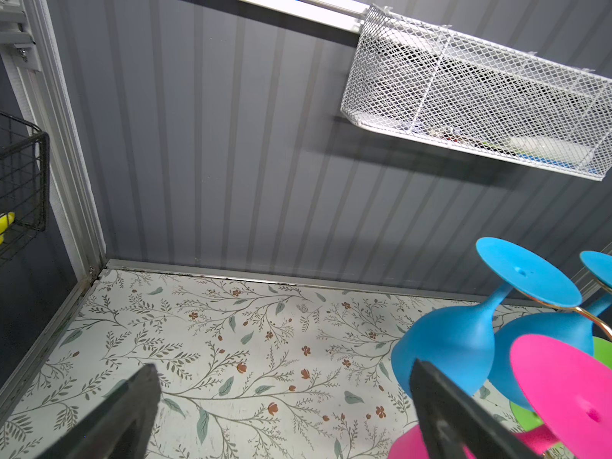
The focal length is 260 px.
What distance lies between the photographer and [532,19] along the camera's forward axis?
1.296ft

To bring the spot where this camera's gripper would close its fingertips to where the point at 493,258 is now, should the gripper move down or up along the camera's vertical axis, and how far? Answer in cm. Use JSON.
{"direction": "up", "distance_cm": 2.7}

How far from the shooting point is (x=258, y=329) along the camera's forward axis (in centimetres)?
46.4

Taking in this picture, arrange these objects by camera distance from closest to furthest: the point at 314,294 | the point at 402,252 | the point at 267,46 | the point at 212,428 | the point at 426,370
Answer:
the point at 426,370 → the point at 212,428 → the point at 267,46 → the point at 314,294 → the point at 402,252

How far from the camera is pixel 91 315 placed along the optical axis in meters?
0.40

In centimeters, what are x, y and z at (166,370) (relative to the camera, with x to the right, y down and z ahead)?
(-21.2, 19.9, 37.1)

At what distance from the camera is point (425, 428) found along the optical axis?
9.0 cm

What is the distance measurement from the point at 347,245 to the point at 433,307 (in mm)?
248

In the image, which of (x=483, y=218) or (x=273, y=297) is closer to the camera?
(x=273, y=297)

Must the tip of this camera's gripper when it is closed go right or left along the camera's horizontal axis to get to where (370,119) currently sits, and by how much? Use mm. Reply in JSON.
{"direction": "right", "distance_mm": 85}

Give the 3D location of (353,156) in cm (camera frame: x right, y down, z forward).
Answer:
(8.4, -12.4, 47.6)

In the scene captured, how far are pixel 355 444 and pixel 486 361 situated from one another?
221 millimetres

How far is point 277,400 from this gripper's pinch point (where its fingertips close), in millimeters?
348

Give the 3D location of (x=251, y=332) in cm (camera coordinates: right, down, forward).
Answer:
(-10.0, 17.4, 45.9)

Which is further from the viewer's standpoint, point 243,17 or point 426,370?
point 243,17

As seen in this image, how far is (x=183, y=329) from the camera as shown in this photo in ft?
1.40

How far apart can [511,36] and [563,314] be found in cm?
36.8

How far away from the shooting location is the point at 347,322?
20.95 inches

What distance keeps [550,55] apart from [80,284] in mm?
883

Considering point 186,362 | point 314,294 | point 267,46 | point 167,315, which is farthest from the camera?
point 314,294

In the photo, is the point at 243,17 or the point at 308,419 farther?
the point at 308,419

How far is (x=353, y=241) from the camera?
0.59 metres

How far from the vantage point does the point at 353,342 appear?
0.50m

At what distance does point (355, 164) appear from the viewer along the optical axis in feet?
1.59

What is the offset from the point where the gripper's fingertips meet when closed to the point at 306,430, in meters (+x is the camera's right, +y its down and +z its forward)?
(0.008, 0.215, 0.270)

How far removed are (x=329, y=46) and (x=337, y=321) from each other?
450 millimetres

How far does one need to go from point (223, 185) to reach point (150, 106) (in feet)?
0.53
